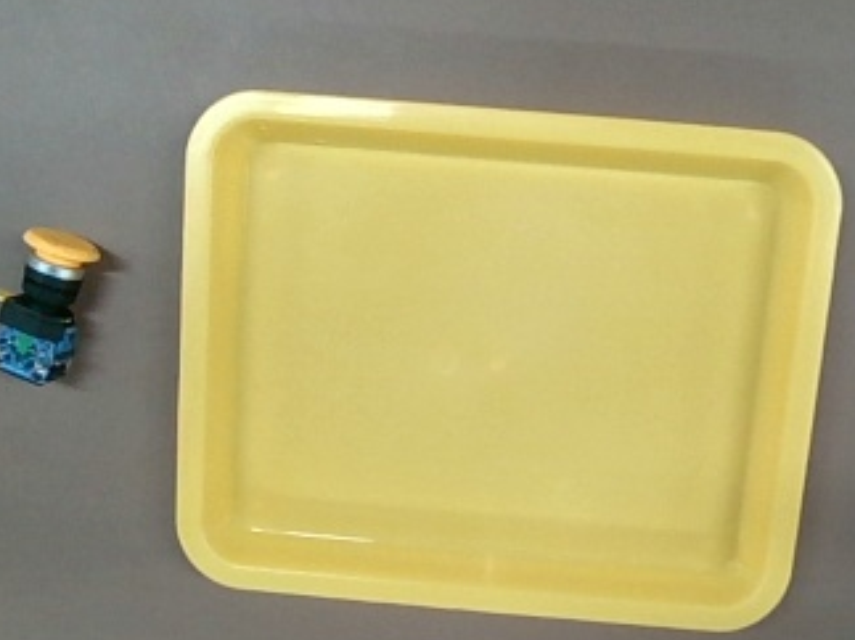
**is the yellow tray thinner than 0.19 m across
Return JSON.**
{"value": false}

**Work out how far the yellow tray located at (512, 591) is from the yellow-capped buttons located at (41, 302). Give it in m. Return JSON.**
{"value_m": 0.297}

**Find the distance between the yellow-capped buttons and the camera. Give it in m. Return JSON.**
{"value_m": 0.544}

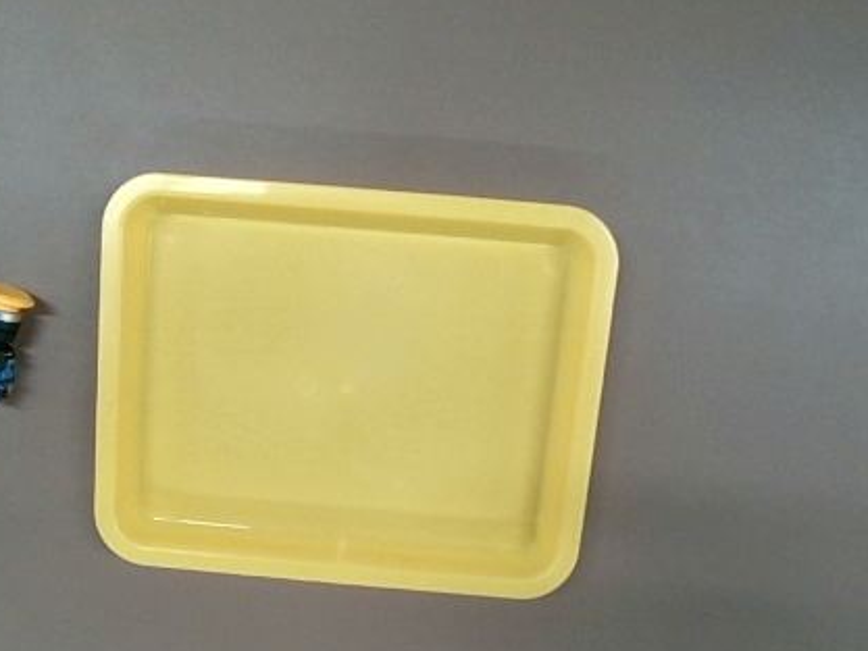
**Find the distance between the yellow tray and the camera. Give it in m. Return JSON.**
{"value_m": 0.563}

